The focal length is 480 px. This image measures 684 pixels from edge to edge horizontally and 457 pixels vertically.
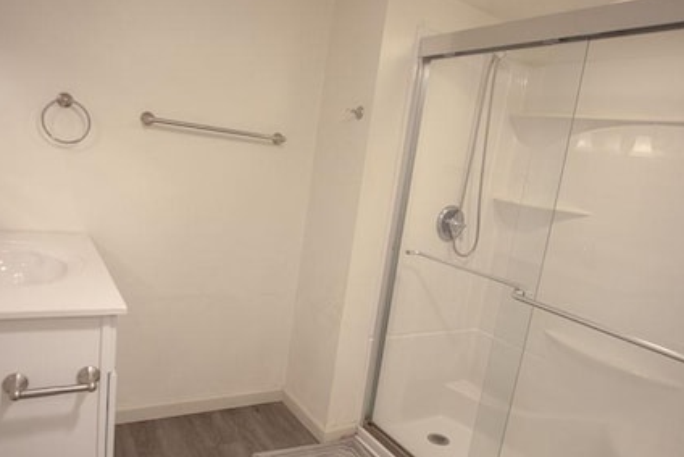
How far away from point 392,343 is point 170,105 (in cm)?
148

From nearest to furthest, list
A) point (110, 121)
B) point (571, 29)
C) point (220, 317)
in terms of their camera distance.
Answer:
point (571, 29) → point (110, 121) → point (220, 317)

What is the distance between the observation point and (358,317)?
2.26 meters

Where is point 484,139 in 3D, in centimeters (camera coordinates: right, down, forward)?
(68, -41, 229)

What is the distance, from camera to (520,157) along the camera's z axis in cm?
223

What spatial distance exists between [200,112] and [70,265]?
0.91 metres

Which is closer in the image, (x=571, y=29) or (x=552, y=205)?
(x=571, y=29)

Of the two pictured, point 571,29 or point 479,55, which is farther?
point 479,55

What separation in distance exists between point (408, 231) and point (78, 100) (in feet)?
4.83

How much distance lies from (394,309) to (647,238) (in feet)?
3.71

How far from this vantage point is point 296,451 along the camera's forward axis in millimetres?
2157

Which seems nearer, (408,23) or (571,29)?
(571,29)

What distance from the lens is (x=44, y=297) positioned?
122 centimetres

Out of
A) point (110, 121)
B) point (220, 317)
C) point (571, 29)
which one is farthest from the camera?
point (220, 317)

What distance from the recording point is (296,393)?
2503 mm

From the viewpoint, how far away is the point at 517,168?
223cm

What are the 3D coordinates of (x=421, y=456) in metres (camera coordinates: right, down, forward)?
(0.37, 1.04, 2.13)

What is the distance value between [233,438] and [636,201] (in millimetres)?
2079

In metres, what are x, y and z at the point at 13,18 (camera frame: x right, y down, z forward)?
(-1.16, -0.74, 1.79)

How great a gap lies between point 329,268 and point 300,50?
104 cm

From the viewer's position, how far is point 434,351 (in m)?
2.41

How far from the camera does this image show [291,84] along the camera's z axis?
234 centimetres

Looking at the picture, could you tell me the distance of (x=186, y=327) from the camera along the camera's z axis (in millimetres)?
2293
